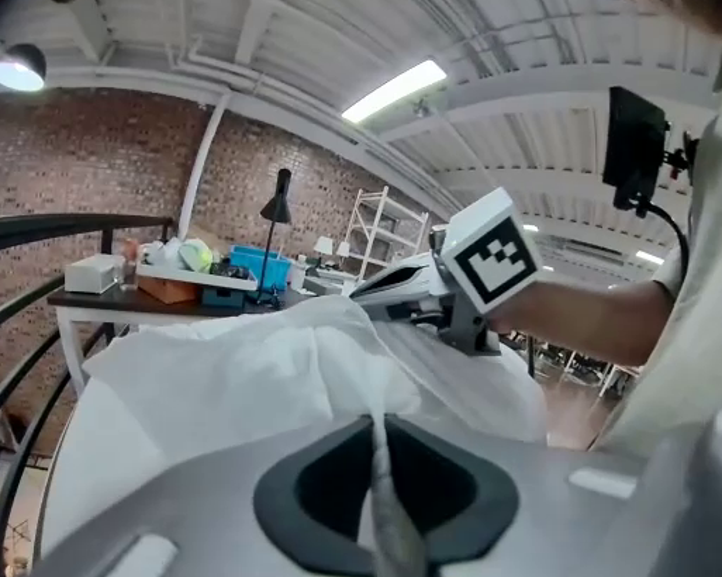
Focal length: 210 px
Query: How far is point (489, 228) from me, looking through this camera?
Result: 135 millimetres
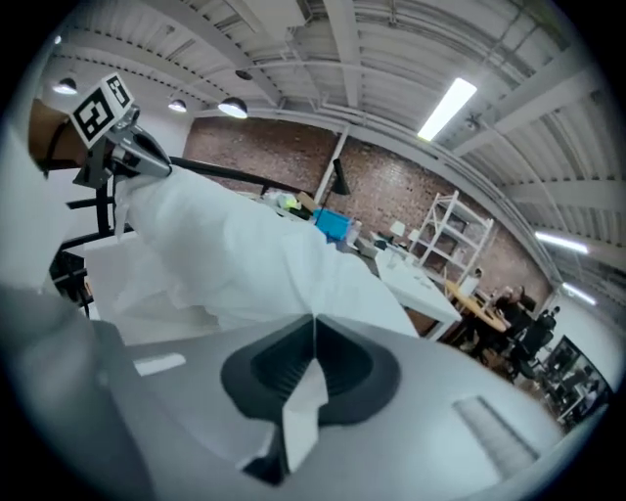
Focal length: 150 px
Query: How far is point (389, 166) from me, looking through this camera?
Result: 2475 millimetres
